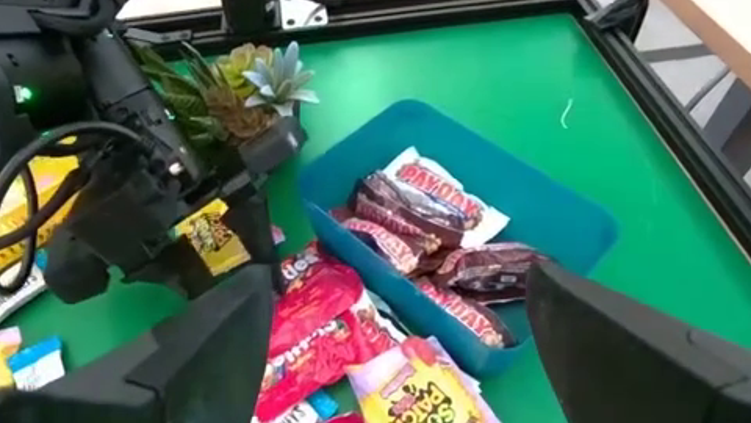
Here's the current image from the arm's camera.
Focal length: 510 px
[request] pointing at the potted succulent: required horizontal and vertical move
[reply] 4 inches to the left, 0 inches up
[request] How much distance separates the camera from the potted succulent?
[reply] approximately 14 inches
